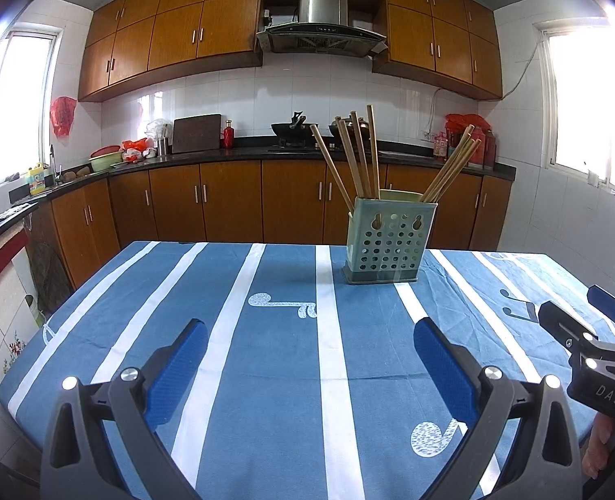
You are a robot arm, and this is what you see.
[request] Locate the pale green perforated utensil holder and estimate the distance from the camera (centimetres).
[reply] 388,241, 36.2 centimeters
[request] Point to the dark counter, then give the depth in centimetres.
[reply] 231,154, 135.0 centimeters
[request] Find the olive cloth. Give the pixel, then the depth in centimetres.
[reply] Not in view
